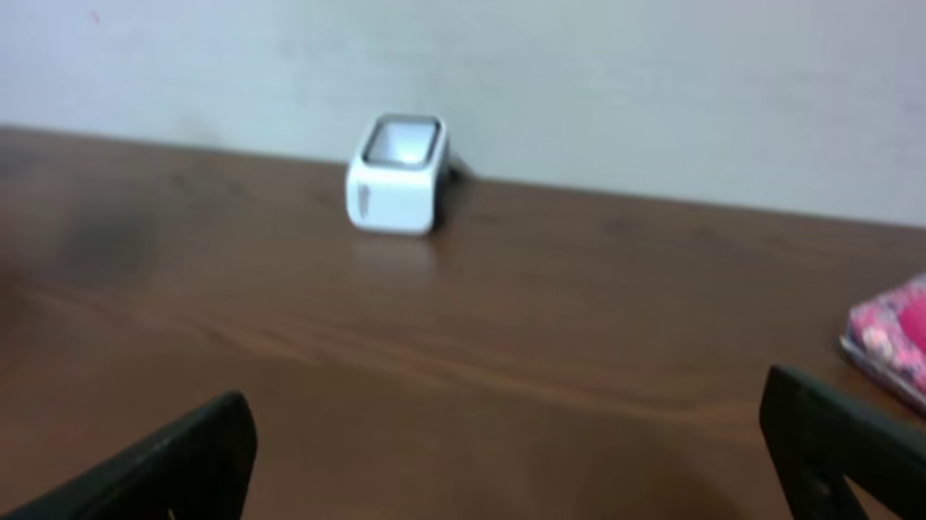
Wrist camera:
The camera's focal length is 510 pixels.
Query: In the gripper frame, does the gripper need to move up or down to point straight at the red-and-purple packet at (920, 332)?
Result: down
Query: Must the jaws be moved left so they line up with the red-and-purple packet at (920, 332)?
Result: No
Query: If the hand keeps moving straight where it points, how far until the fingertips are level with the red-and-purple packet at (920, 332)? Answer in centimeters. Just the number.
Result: 18.7
